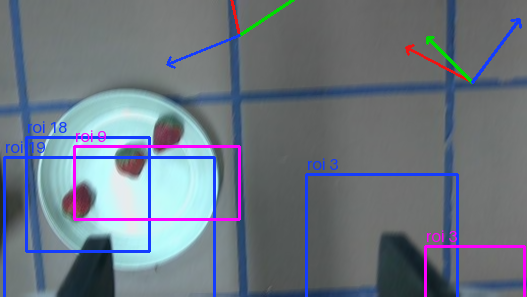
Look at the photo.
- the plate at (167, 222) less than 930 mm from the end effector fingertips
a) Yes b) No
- a)
